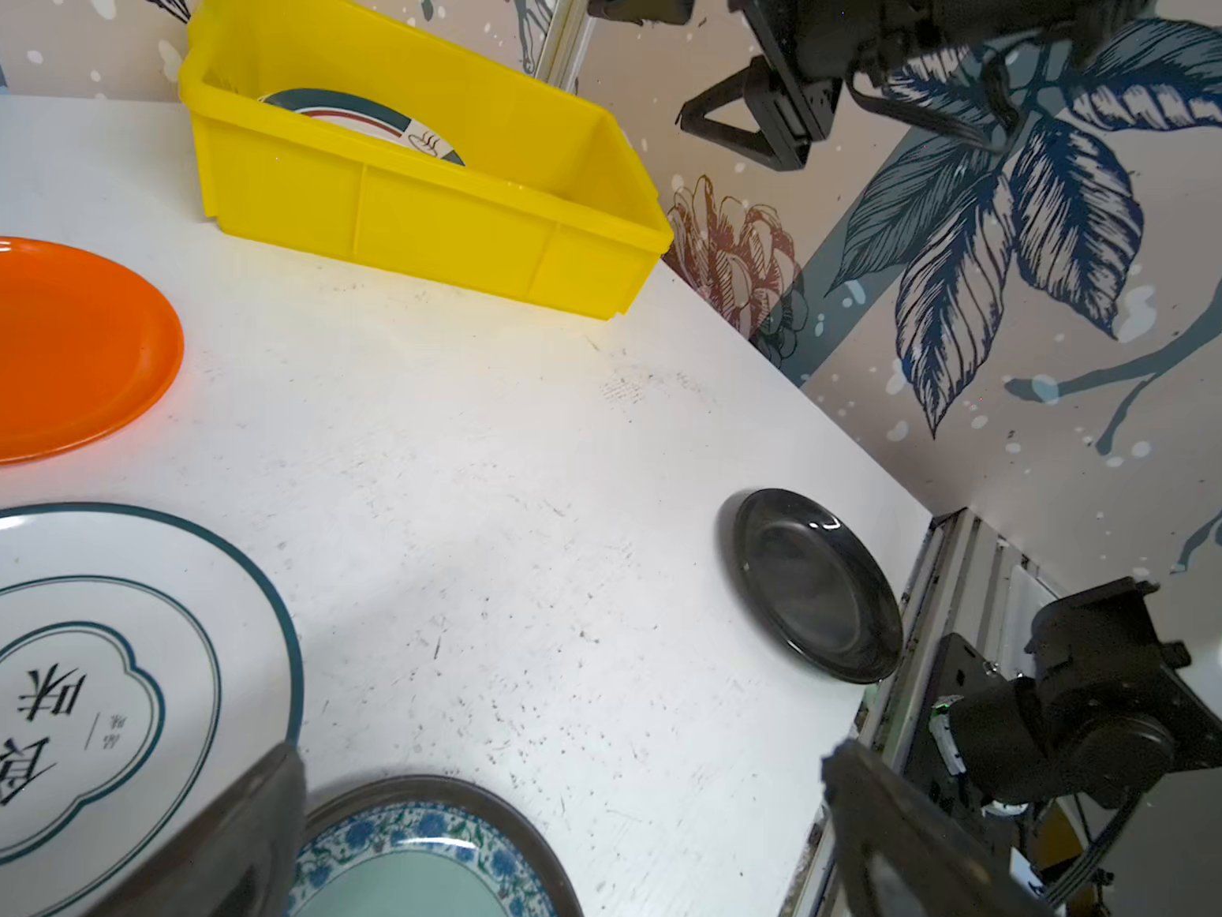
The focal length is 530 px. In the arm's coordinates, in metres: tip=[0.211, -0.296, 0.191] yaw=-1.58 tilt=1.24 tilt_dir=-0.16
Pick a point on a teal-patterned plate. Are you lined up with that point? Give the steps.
Teal-patterned plate: pixel (431, 870)
Where the gripper would land if lowered straight down: (392, 888)
Error right in the image ≈ 0.015 m
Error up in the image ≈ 0.006 m
Image right, in the arm's axes = (cos(yaw), sin(yaw)) = (cos(-1.58), sin(-1.58)) = (-0.009, -1.000)
Image up, in the arm's axes = (-sin(yaw), cos(yaw)) = (1.000, -0.009)
Move = error right · image right + error up · image up = 0.015 · (-0.009, -1.000) + 0.006 · (1.000, -0.009) = (0.006, -0.015) m
New position = tip + move = (0.211, -0.296) + (0.006, -0.015) = (0.217, -0.311) m
Length of the move = √(0.006² + (-0.015)²) = 0.016 m
Lined up (within 0.02 m)? 0.016 < 0.02, so yes
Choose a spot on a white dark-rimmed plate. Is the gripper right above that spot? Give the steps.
White dark-rimmed plate: pixel (13, 695)
Where the gripper would land if lowered straight down: (392, 888)
Error right in the image ≈ -0.153 m
Error up in the image ≈ 0.050 m
Image right, in the arm's axes = (cos(yaw), sin(yaw)) = (cos(-1.58), sin(-1.58)) = (-0.009, -1.000)
Image up, in the arm's axes = (-sin(yaw), cos(yaw)) = (1.000, -0.009)
Move = error right · image right + error up · image up = -0.153 · (-0.009, -1.000) + 0.050 · (1.000, -0.009) = (0.051, 0.153) m
New position = tip + move = (0.211, -0.296) + (0.051, 0.153) = (0.262, -0.143) m
Length of the move = √(0.051² + 0.153²) = 0.161 m
Lined up (within 0.02 m)? 0.161 ≥ 0.02, so no
